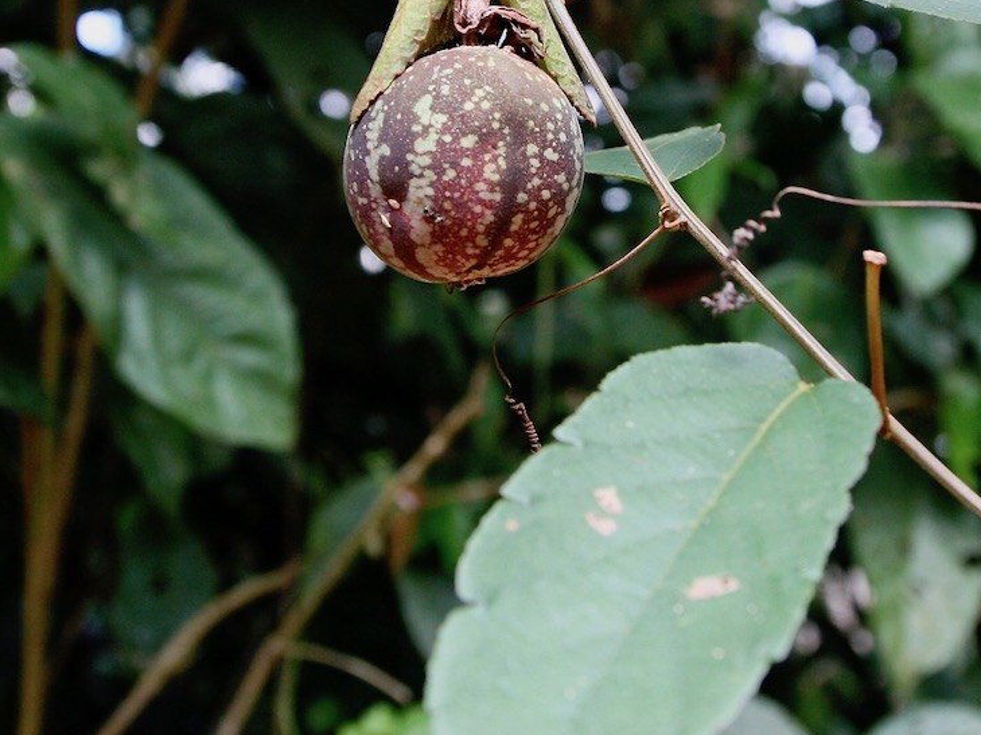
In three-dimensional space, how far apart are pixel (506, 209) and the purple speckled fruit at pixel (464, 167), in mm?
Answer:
12 millimeters.
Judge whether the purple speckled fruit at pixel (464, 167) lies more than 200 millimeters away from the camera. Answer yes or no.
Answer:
Yes.
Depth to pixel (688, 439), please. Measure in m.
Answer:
0.357 meters.
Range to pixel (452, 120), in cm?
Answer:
37.1 centimeters.
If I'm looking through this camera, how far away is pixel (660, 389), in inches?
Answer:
14.4 inches.
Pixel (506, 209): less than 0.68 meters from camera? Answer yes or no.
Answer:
Yes.
